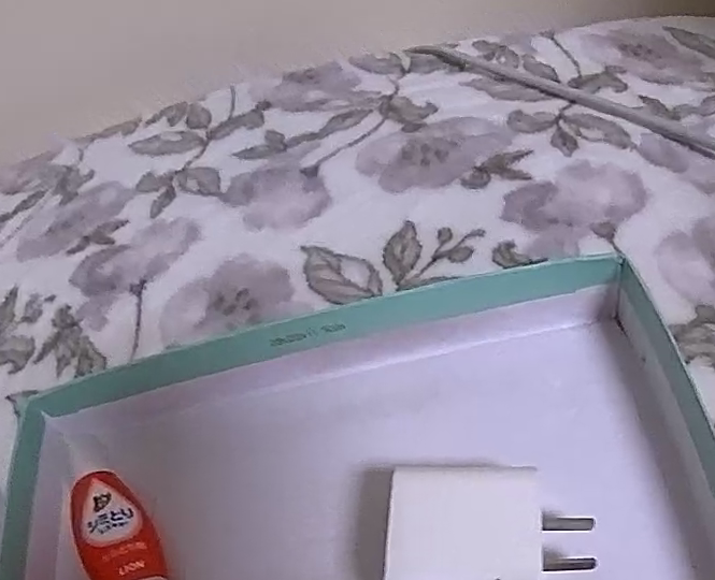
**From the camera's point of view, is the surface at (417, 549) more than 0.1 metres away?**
Yep

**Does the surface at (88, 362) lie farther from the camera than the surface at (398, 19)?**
Nope

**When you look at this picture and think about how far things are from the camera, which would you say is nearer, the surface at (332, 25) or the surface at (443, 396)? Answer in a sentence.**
Checking the surface at (332, 25) against the surface at (443, 396), the one with less depth is the surface at (443, 396).

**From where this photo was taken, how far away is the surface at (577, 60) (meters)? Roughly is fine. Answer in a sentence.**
In camera coordinates, the surface at (577, 60) has a depth of 0.37 metres.

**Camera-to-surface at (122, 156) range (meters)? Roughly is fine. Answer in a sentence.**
The scene depth at the surface at (122, 156) is 0.40 metres.

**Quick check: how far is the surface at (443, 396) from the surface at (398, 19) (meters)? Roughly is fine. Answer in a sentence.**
From the surface at (443, 396) to the surface at (398, 19) it is 0.30 metres.

